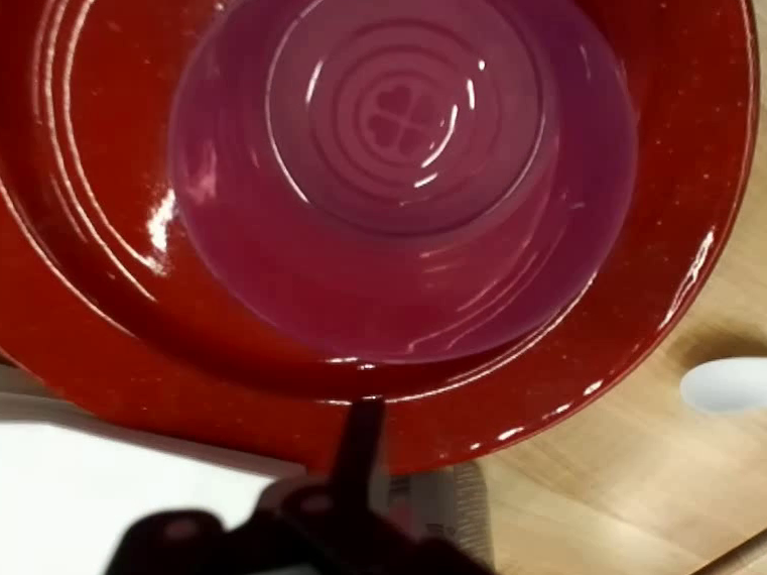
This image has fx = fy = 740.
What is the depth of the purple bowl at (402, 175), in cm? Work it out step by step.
True size ≈ 14.4 cm
Opposite edges: (168, 175), (633, 175)
Apparent size = 633 − 168 = 465 px
Distance = focal length × true size ÷ apparent size = 740 × 14.4 ÷ 465 = 22.9 cm
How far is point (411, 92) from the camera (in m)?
0.216
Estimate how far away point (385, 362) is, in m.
0.278
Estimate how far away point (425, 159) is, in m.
0.230
